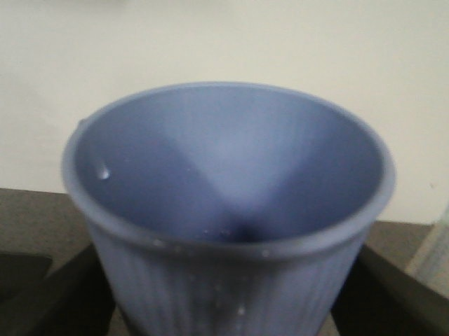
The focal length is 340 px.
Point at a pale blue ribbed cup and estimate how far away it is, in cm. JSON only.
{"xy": [229, 199], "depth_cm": 13.7}
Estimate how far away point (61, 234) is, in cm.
39.7
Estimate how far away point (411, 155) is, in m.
0.471
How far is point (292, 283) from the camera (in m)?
0.061
